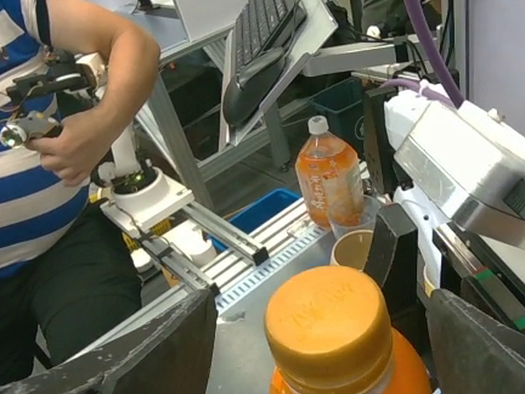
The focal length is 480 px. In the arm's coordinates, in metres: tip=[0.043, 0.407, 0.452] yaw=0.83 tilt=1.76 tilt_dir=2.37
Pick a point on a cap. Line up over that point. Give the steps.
Cap: at (327, 324)
Where the gripper would land: (317, 294)
Error right in the image ≈ 0.003 m
Error up in the image ≈ -0.012 m
Image right, in the arm's axes = (cos(yaw), sin(yaw)) = (cos(0.83), sin(0.83)) = (0.675, 0.738)
Image up, in the arm's axes = (-sin(yaw), cos(yaw)) = (-0.738, 0.675)
Move = error right × image right + error up × image up = 0.003 × (0.675, 0.738) + (-0.012) × (-0.738, 0.675) = (0.011, -0.006) m
Target = tip + move = (0.043, 0.407) + (0.011, -0.006) = (0.054, 0.401) m
Distance to move = √(0.011² + (-0.006)²) = 0.013 m
Lined up to begin with (within 0.02 m)? 0.013 < 0.02, so yes
